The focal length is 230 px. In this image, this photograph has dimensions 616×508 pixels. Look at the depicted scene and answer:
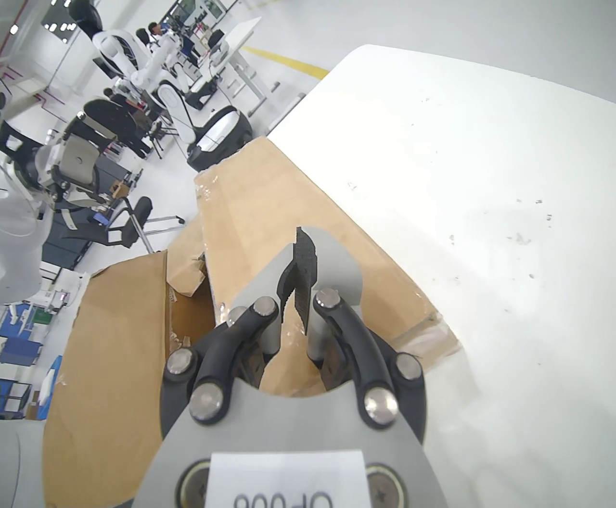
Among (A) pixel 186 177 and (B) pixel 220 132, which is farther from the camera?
(A) pixel 186 177

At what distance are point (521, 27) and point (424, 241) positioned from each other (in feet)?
5.28

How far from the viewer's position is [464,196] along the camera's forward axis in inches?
10.76

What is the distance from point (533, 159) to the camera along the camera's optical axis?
0.779ft

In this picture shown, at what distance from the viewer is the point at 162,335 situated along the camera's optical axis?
266mm

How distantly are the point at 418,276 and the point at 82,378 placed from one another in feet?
1.27

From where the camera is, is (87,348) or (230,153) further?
(230,153)

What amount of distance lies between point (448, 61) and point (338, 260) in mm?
497

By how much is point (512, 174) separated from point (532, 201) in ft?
0.13

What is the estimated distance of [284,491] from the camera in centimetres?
4.4

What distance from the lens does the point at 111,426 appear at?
200 millimetres

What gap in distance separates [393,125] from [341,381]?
438 mm

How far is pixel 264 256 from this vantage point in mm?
184

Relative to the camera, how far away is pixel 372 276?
131 mm

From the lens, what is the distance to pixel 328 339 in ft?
0.27

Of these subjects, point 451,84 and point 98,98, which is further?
point 451,84

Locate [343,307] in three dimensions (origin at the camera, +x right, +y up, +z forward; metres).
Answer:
(0.016, -0.020, 0.079)

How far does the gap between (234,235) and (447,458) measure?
279mm

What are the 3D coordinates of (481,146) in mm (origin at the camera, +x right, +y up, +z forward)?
(240, 133, 282)

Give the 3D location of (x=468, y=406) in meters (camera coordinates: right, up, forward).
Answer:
(0.158, -0.144, 0.198)

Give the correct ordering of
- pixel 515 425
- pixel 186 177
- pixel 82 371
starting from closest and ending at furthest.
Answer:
pixel 515 425
pixel 82 371
pixel 186 177

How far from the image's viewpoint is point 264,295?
94 millimetres

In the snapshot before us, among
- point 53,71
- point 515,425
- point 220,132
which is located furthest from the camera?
point 53,71
